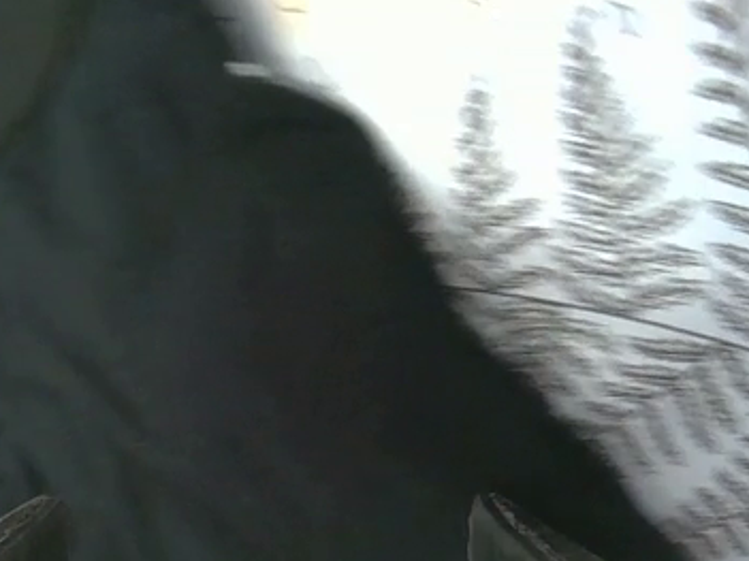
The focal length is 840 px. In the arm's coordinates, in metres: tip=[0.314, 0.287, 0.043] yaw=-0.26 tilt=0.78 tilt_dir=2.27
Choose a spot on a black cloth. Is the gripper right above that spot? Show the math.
Black cloth: at (182, 327)
Where the gripper would land: (349, 459)
Offset right in the picture ≈ -0.043 m
Offset up in the picture ≈ 0.018 m
Picture right, in the arm's axes = (cos(yaw), sin(yaw)) = (cos(-0.26), sin(-0.26)) = (0.966, -0.257)
Picture up, in the arm's axes = (-sin(yaw), cos(yaw)) = (0.257, 0.966)
Move = offset right · picture right + offset up · picture up = -0.043 · (0.966, -0.257) + 0.018 · (0.257, 0.966) = (-0.037, 0.028) m
Goal = tip + move = (0.314, 0.287) + (-0.037, 0.028) = (0.277, 0.315) m
Distance to move = √((-0.037)² + 0.028²) = 0.046 m
Lined up (within 0.02 m)? 0.046 ≥ 0.02, so no
